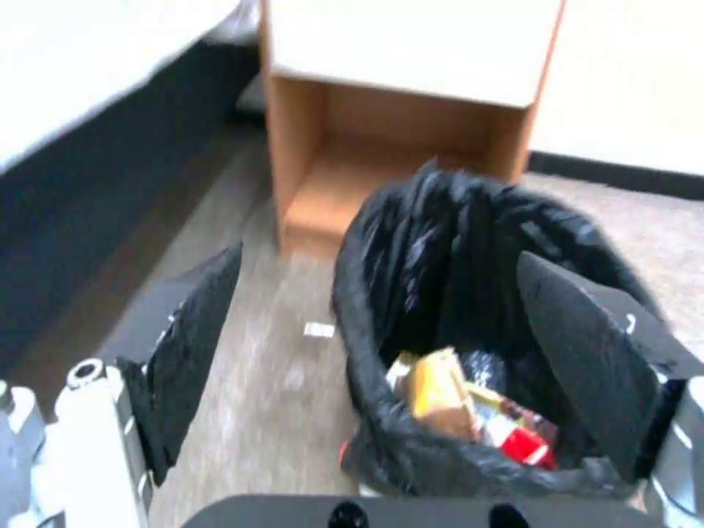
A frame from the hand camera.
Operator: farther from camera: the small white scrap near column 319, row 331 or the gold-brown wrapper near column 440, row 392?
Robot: the small white scrap
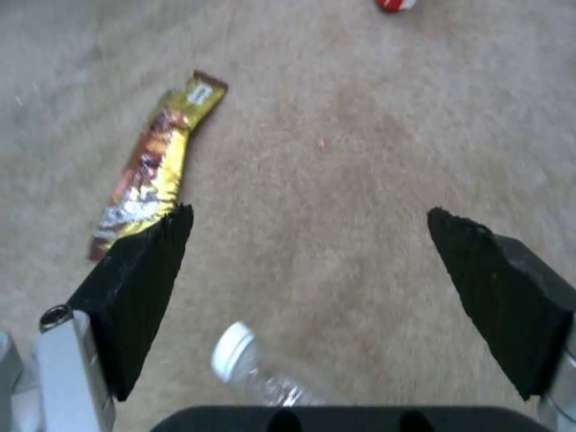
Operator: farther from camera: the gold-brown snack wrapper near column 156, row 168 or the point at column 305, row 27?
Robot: the point at column 305, row 27
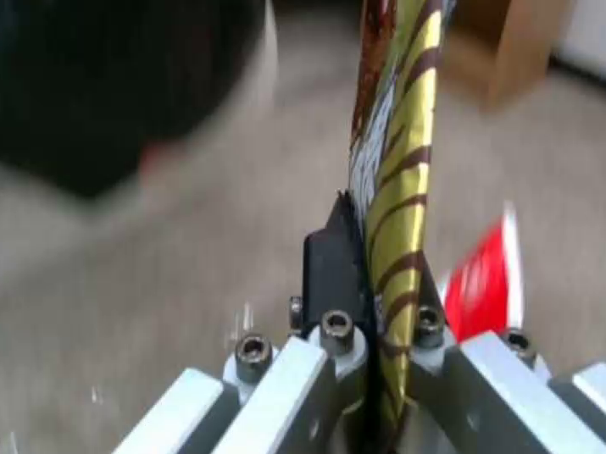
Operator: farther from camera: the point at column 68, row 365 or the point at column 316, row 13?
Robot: the point at column 316, row 13
